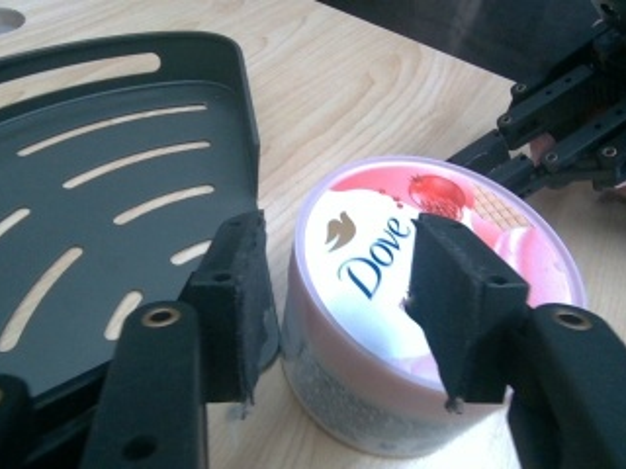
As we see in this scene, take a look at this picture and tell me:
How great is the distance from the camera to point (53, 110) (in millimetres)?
263

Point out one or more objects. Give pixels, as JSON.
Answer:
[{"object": "jar", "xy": [415, 323]}]

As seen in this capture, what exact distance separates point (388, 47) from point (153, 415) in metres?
0.398

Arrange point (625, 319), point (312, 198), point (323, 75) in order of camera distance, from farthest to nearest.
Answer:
point (323, 75), point (625, 319), point (312, 198)

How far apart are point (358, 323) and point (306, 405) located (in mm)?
62

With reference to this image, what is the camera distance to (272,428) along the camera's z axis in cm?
16.3

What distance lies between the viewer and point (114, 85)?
27.9 centimetres

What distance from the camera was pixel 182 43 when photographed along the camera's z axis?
0.913ft

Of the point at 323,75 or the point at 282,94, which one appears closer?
the point at 282,94

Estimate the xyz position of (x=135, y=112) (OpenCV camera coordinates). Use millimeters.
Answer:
(-116, -80, 274)

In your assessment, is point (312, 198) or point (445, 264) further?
point (312, 198)

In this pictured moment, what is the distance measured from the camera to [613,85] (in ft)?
0.684

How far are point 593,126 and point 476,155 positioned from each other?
2.02 inches

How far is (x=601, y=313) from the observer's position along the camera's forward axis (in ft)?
0.729

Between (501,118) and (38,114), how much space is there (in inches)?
10.76

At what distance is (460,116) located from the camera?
330 mm

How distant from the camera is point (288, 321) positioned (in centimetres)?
15.4

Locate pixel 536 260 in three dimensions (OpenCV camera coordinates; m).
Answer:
(0.076, 0.009, 0.145)
